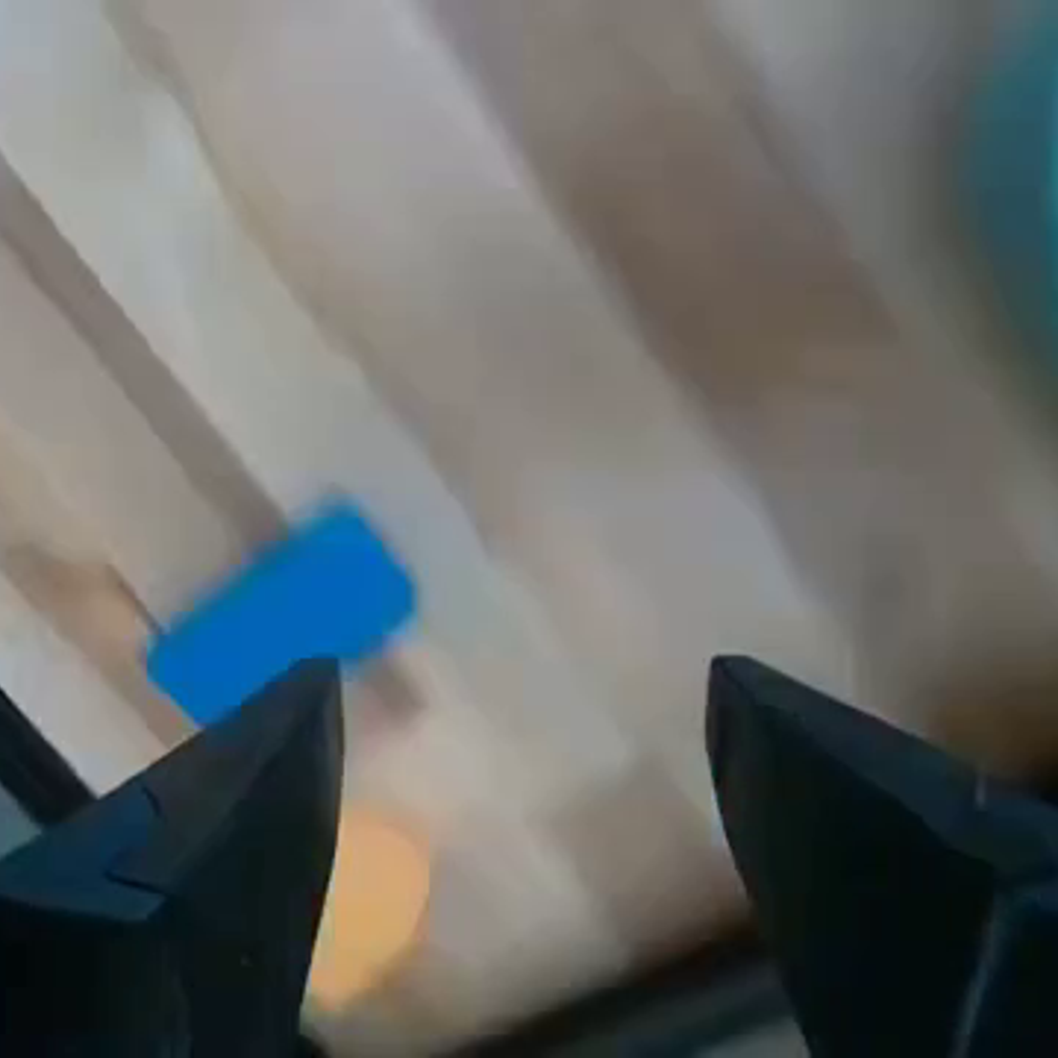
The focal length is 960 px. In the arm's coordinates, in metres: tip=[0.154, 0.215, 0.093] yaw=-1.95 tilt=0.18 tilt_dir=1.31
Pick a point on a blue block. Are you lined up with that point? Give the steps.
Blue block: at (274, 615)
Where the gripper would land: (584, 441)
Error right in the picture ≈ -0.066 m
Error up in the picture ≈ -0.039 m
Picture right, in the arm's axes = (cos(yaw), sin(yaw)) = (cos(-1.95), sin(-1.95)) = (-0.370, -0.929)
Picture up, in the arm's axes = (-sin(yaw), cos(yaw)) = (0.929, -0.370)
Move = error right × picture right + error up × picture up = -0.066 × (-0.370, -0.929) + (-0.039) × (0.929, -0.370) = (-0.012, 0.076) m
Goal = tip + move = (0.154, 0.215) + (-0.012, 0.076) = (0.142, 0.291) m
Length of the move = √((-0.012)² + 0.076²) = 0.077 m
Lined up (within 0.02 m)? 0.077 ≥ 0.02, so no
